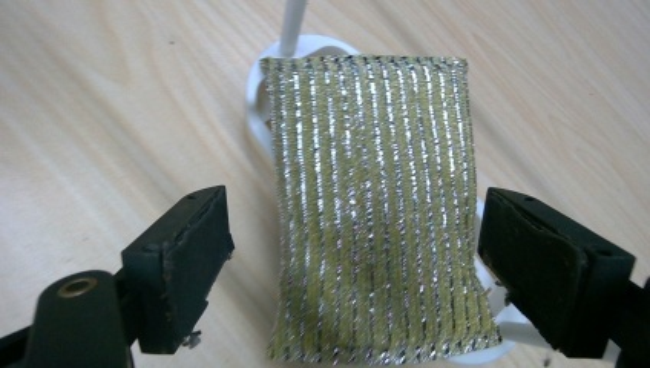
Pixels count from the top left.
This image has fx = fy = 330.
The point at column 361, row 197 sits 0.13 metres from the camera.
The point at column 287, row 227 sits 0.13 metres from the camera.
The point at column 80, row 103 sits 0.16 metres from the camera.
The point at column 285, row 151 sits 0.13 metres from the camera.
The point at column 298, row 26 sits 0.15 metres from the camera.
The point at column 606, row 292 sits 0.06 metres from the camera.
